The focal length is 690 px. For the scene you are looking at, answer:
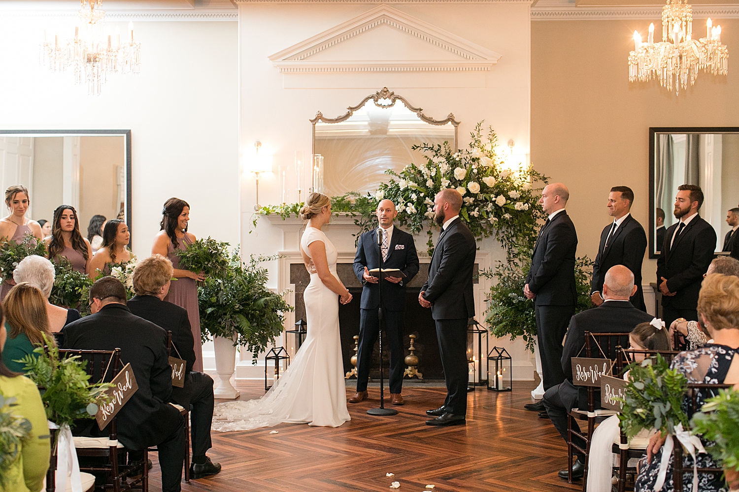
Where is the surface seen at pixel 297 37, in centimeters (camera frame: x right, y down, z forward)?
(-81, -233, 769)

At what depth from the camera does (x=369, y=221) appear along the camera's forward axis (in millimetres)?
7406

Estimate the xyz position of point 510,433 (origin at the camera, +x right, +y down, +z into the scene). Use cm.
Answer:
(107, 142, 521)

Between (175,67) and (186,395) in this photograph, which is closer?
(186,395)

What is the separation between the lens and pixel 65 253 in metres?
6.21

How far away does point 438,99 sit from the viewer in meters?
7.65

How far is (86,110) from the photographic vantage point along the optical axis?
829 cm

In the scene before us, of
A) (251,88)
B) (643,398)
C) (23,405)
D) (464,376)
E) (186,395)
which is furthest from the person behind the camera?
(251,88)

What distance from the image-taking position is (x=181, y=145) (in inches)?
328

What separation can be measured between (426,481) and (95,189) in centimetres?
598

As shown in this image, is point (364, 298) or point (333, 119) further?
point (333, 119)

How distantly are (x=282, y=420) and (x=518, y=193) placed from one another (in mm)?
3391

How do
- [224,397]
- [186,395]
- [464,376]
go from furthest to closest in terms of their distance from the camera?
[224,397] > [464,376] > [186,395]

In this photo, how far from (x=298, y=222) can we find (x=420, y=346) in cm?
194

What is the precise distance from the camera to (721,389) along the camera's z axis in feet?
7.85

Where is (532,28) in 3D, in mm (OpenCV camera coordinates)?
(1941, -2591, 8180)

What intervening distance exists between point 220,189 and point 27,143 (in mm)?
2374

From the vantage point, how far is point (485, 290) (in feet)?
24.9

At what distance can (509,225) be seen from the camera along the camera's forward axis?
725 cm

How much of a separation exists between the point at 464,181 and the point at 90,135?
178 inches

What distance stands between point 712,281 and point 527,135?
5.08 meters

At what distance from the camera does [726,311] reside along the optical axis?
8.43ft
